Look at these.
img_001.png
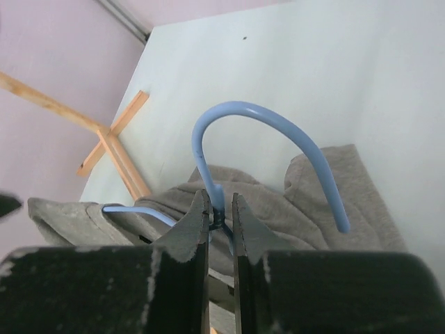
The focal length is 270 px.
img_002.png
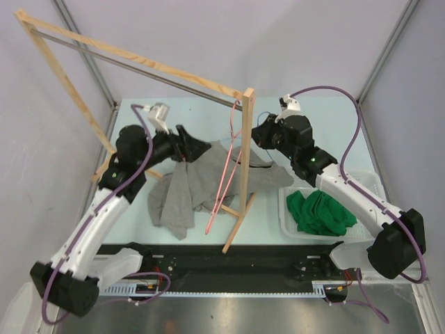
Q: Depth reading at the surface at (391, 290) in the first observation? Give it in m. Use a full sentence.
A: In camera coordinates, the surface at (391, 290) in the first observation has a depth of 0.031 m.
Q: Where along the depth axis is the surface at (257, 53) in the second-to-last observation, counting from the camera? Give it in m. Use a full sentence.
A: From where the picture was taken, the surface at (257, 53) in the second-to-last observation is about 0.541 m away.
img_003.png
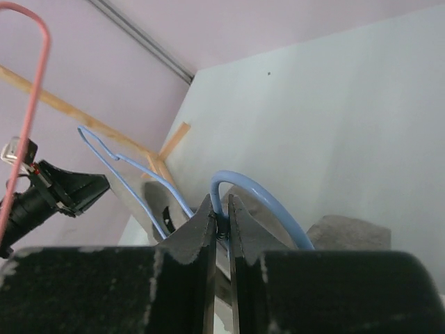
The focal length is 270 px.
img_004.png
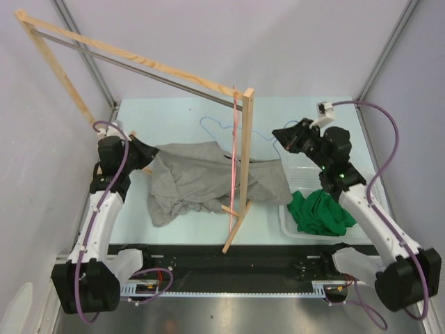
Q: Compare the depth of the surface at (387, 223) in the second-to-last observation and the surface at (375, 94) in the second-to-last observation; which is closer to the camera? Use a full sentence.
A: Comparing how far the surface at (387, 223) in the second-to-last observation and the surface at (375, 94) in the second-to-last observation are from the camera, the nearer is the surface at (387, 223) in the second-to-last observation.
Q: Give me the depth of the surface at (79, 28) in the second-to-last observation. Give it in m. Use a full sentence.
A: Looking through the camera, the surface at (79, 28) in the second-to-last observation is about 0.727 m away.
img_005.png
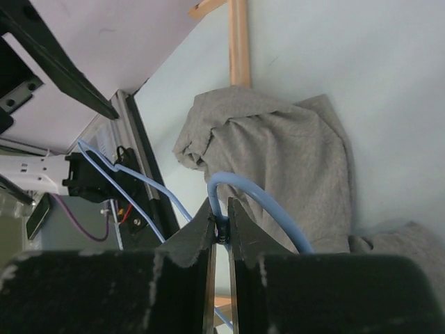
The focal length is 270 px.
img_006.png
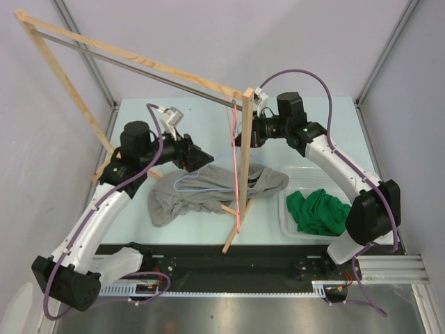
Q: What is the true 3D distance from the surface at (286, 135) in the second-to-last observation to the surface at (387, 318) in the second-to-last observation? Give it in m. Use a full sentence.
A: The 3D distance between the surface at (286, 135) in the second-to-last observation and the surface at (387, 318) in the second-to-last observation comes to 0.365 m.
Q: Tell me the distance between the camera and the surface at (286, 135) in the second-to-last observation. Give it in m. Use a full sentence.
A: The surface at (286, 135) in the second-to-last observation appears at a camera distance of 0.382 m.
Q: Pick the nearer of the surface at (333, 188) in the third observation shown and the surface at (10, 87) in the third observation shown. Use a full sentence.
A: From the camera's viewpoint, the closer of the surface at (333, 188) in the third observation shown and the surface at (10, 87) in the third observation shown is the surface at (333, 188) in the third observation shown.
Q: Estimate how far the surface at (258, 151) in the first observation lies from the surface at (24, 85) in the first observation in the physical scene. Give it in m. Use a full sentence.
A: As the crow flies, the surface at (24, 85) in the first observation to the surface at (258, 151) in the first observation is 0.463 m.
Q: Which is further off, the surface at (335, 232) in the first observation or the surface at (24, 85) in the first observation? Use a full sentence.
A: Of the surface at (335, 232) in the first observation and the surface at (24, 85) in the first observation, the more remote from the camera is the surface at (24, 85) in the first observation.
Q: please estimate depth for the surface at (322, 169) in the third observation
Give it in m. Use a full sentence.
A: Relative to the camera, the surface at (322, 169) in the third observation sits at a depth of 0.454 m.
